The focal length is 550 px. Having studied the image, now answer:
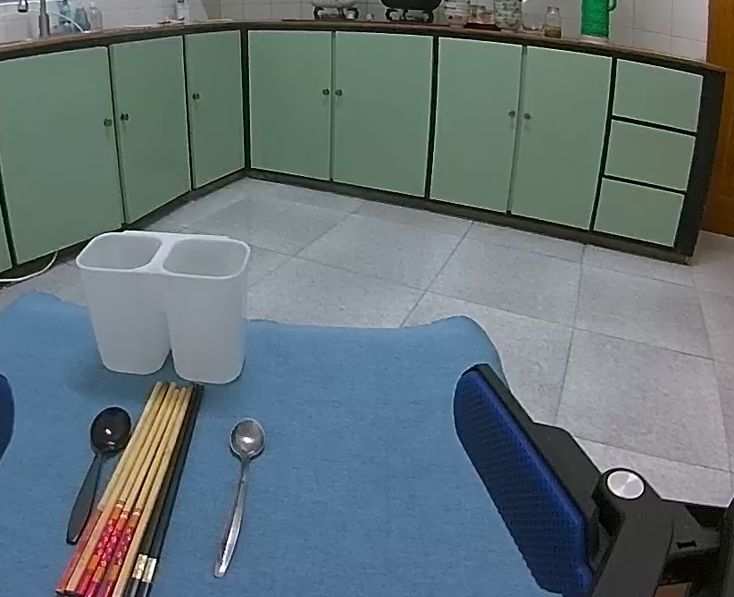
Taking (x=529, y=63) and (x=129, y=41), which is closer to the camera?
(x=129, y=41)

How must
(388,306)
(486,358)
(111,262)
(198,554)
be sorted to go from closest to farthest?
(198,554) → (111,262) → (486,358) → (388,306)

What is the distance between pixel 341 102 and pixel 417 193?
520 millimetres

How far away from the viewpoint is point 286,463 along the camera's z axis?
0.424m

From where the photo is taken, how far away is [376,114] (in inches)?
89.28

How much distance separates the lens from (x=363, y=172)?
242.8 centimetres

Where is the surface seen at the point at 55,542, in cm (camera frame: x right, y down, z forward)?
(-20.4, 18.2, 31.5)

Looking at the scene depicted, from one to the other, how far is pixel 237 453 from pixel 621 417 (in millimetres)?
1123

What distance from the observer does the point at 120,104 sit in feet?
5.668

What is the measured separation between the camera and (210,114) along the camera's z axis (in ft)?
7.417

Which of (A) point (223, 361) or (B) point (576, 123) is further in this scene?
(B) point (576, 123)

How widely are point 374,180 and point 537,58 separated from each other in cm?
91.2

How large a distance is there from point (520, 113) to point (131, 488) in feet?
6.607

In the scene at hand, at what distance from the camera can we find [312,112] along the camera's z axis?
2.383m

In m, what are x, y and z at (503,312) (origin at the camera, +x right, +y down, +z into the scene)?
(0.420, 0.051, 1.653)

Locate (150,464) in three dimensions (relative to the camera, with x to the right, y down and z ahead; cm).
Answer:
(-16.3, 13.6, 39.7)

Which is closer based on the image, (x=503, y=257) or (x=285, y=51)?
(x=503, y=257)

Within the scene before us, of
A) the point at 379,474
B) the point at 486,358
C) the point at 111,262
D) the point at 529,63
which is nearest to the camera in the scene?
the point at 379,474

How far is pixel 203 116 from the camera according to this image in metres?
2.205

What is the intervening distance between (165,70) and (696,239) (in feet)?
7.361

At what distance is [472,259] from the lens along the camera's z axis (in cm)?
197.1

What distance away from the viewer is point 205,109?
222.1cm

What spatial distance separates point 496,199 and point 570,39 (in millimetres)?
719
